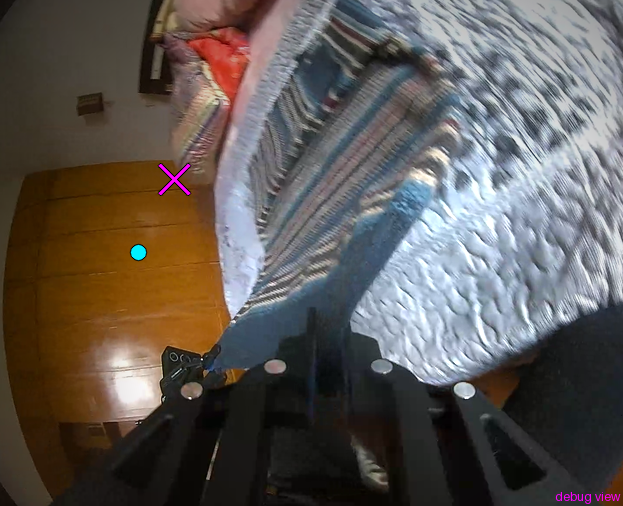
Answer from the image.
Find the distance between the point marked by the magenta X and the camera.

That's 2.31 meters.

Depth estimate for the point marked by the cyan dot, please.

Close to 1.90 meters.

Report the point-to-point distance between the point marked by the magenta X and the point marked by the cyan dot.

roughly 0.82 meters

